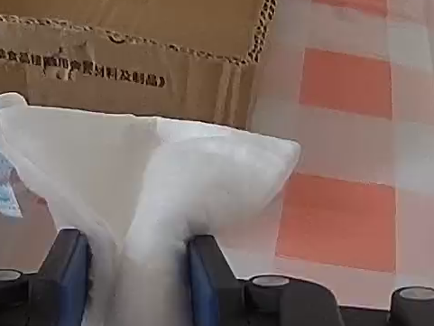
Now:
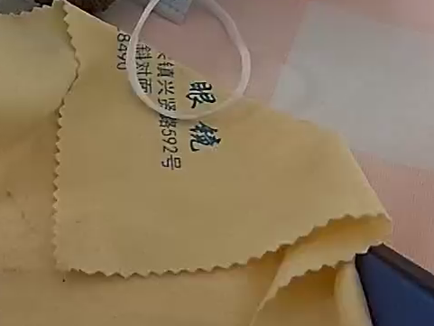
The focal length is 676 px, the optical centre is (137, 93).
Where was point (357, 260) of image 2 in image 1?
out of view
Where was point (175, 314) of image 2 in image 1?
out of view
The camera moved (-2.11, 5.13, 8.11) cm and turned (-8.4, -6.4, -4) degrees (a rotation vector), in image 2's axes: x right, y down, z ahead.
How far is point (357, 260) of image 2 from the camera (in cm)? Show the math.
In image 1: out of view, so can't triangulate
Estimated depth: about 13.5 cm
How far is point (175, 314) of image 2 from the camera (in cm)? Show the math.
In image 1: out of view, so can't triangulate
Estimated depth: about 14.4 cm
